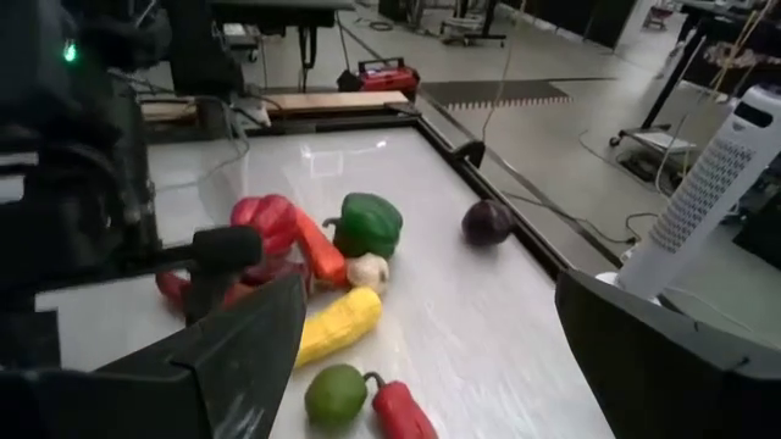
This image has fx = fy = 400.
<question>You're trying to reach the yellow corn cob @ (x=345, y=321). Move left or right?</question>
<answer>Left.</answer>
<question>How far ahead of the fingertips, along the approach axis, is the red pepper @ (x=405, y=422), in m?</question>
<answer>0.142m.</answer>
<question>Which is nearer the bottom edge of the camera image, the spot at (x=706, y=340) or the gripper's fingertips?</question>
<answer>The spot at (x=706, y=340).</answer>
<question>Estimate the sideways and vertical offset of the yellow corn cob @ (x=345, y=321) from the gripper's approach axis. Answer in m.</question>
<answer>Left: 0.059m and down: 0.165m.</answer>
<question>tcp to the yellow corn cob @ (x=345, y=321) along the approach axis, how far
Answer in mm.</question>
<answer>225mm.</answer>
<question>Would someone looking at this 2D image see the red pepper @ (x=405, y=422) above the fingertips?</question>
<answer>No.</answer>
